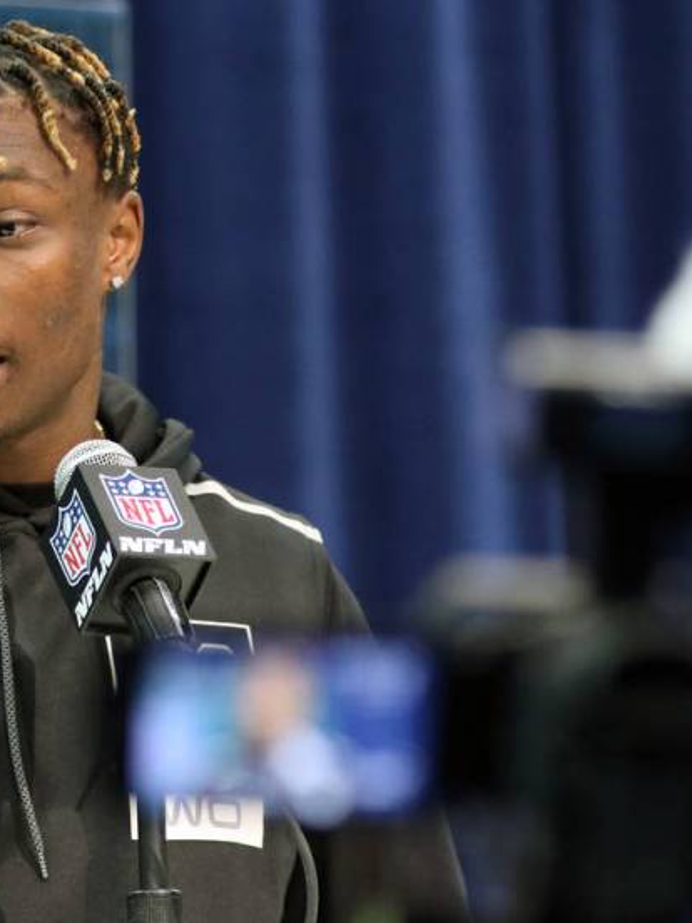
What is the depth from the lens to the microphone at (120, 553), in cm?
551.8
